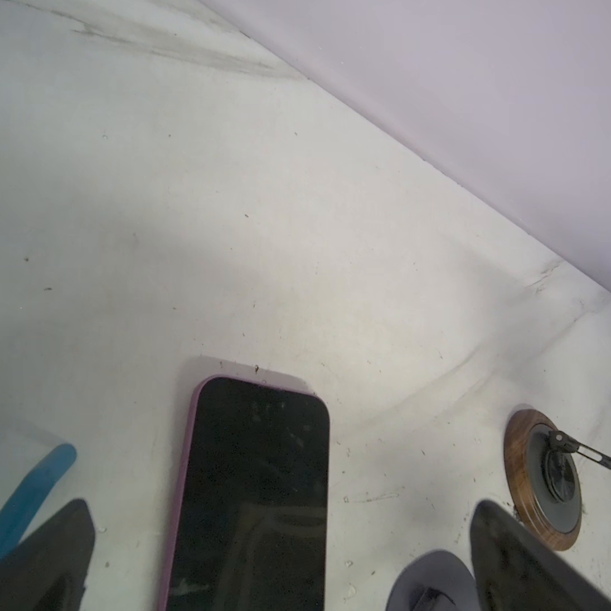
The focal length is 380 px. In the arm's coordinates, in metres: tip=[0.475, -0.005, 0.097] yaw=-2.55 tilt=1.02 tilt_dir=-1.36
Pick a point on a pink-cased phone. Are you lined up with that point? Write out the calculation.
Pink-cased phone: at (252, 500)
Spot straight below the gripper: (197, 513)
Offset right in the image ≈ 0.024 m
Offset up in the image ≈ 0.005 m
Image right, in the arm's axes = (cos(yaw), sin(yaw)) = (cos(-2.55), sin(-2.55)) = (-0.830, -0.558)
Image up, in the arm's axes = (-sin(yaw), cos(yaw)) = (0.558, -0.830)
Move = offset right · image right + offset up · image up = 0.024 · (-0.830, -0.558) + 0.005 · (0.558, -0.830) = (-0.017, -0.018) m
Target = tip + move = (0.475, -0.005) + (-0.017, -0.018) = (0.458, -0.023) m
Distance to move = √((-0.017)² + (-0.018)²) = 0.025 m
Lined up (within 0.02 m)? 0.025 ≥ 0.02, so no
